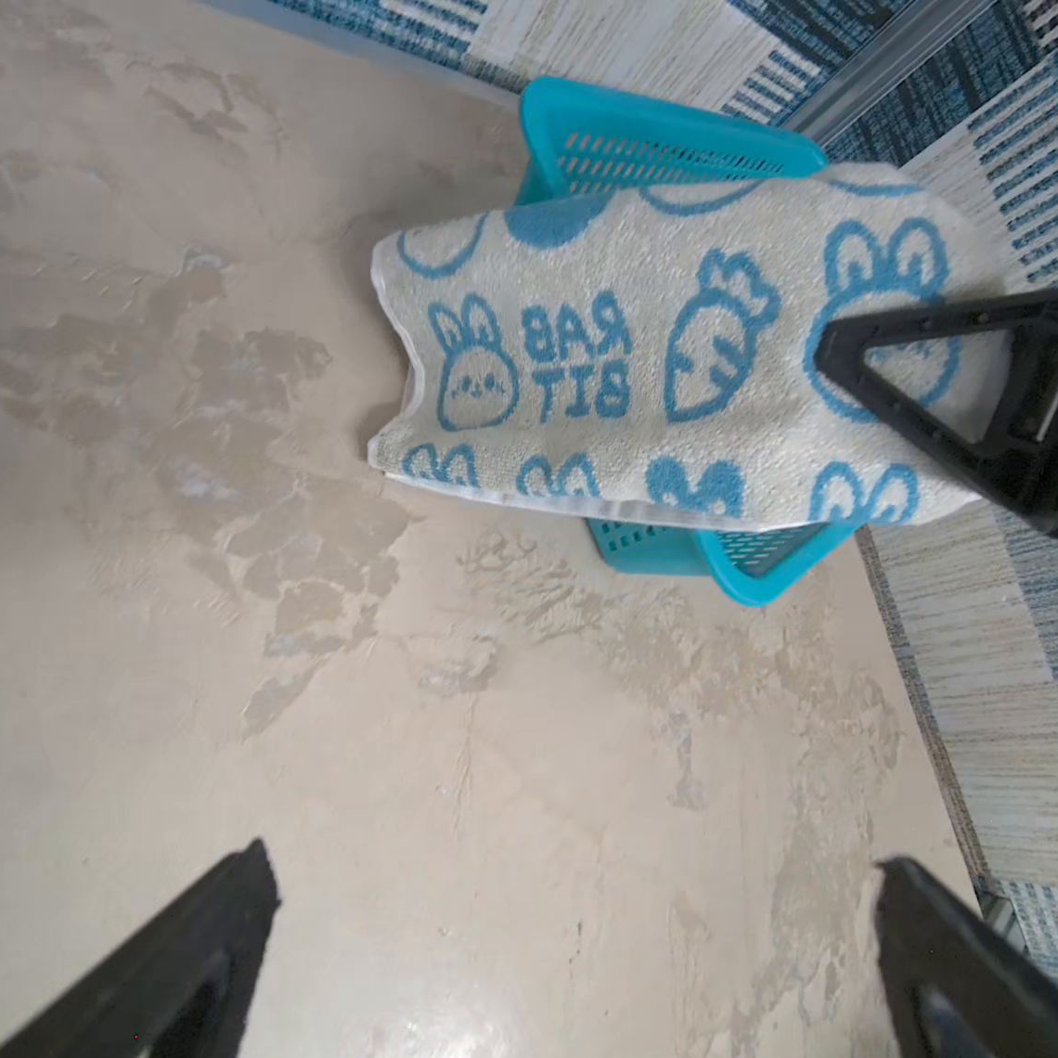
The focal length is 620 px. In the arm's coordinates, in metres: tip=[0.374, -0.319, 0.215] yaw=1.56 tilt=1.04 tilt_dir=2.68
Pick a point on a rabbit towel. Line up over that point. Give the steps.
Rabbit towel: at (609, 327)
Where the gripper would land: (255, 864)
Gap right in the picture ≈ 0.066 m
Gap up in the picture ≈ 0.181 m
Picture right, in the arm's axes = (cos(yaw), sin(yaw)) = (cos(1.56), sin(1.56)) = (0.011, 1.000)
Picture up, in the arm's axes = (-sin(yaw), cos(yaw)) = (-1.000, 0.011)
Move = gap right * picture right + gap up * picture up = 0.066 * (0.011, 1.000) + 0.181 * (-1.000, 0.011) = (-0.180, 0.068) m
New position = tip + move = (0.374, -0.319) + (-0.180, 0.068) = (0.194, -0.251) m
Length of the move = sqrt((-0.180)^2 + 0.068^2) = 0.192 m
Lined up to begin with (within 0.02 m)? 0.192 >= 0.02, so no
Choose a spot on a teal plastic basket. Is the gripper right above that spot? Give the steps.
Teal plastic basket: at (602, 136)
Where the gripper would land: (255, 864)
Gap right in the picture ≈ 0.092 m
Gap up in the picture ≈ 0.340 m
Picture right, in the arm's axes = (cos(yaw), sin(yaw)) = (cos(1.56), sin(1.56)) = (0.011, 1.000)
Picture up, in the arm's axes = (-sin(yaw), cos(yaw)) = (-1.000, 0.011)
Move = gap right * picture right + gap up * picture up = 0.092 * (0.011, 1.000) + 0.340 * (-1.000, 0.011) = (-0.339, 0.096) m
New position = tip + move = (0.374, -0.319) + (-0.339, 0.096) = (0.035, -0.223) m
Length of the move = sqrt((-0.339)^2 + 0.096^2) = 0.352 m
Lined up (within 0.02 m)? 0.352 >= 0.02, so no
